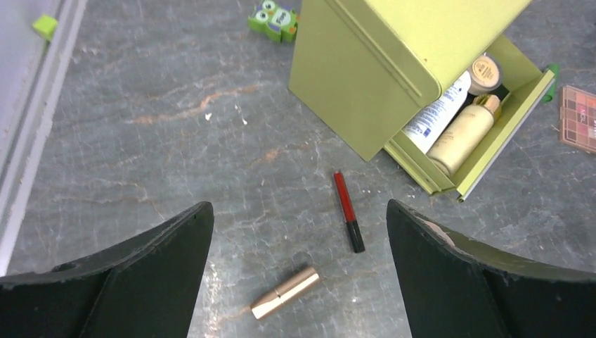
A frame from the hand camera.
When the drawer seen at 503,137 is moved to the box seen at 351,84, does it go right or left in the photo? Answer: left
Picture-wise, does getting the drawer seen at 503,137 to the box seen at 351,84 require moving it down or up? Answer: up
